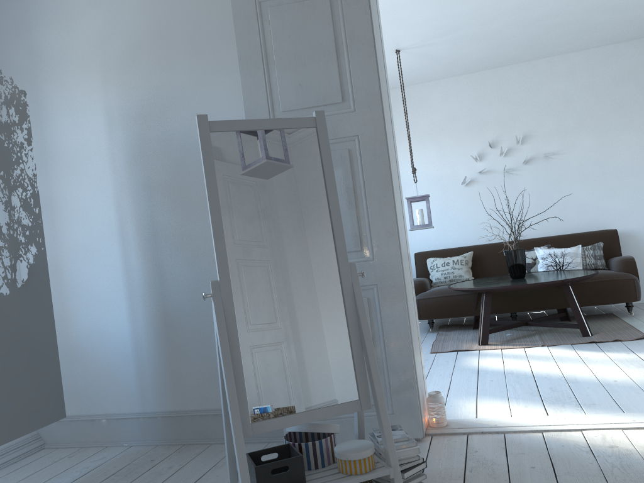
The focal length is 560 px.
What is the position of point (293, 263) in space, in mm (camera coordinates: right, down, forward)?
(-104, 44, 2036)

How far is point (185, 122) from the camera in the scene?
304cm

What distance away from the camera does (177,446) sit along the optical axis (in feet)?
9.97

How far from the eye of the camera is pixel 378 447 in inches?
81.5

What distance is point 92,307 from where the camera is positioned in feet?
10.7

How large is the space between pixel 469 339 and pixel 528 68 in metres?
3.25

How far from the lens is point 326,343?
6.67 ft

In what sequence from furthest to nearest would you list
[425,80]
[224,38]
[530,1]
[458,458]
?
[425,80]
[530,1]
[224,38]
[458,458]

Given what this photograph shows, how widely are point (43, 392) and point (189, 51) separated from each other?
1.92 meters

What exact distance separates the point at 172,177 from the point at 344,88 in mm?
1081

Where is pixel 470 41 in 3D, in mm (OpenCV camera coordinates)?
(1435, -2034, 5403)

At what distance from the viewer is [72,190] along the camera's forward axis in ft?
10.7

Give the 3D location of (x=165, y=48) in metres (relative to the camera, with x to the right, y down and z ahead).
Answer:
(-0.86, -1.12, 3.06)

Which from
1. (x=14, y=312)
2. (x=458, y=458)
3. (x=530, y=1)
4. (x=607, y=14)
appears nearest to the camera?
(x=458, y=458)

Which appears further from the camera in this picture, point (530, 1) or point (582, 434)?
point (530, 1)

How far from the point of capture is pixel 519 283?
4686mm

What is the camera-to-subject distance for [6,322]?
2611mm

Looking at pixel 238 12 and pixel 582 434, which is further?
pixel 238 12

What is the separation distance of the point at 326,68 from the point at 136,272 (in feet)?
5.06

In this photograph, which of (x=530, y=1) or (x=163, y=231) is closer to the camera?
(x=163, y=231)

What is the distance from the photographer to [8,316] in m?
2.63

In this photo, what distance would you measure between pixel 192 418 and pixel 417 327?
1.33 m

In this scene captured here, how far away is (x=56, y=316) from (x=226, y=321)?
1877 mm
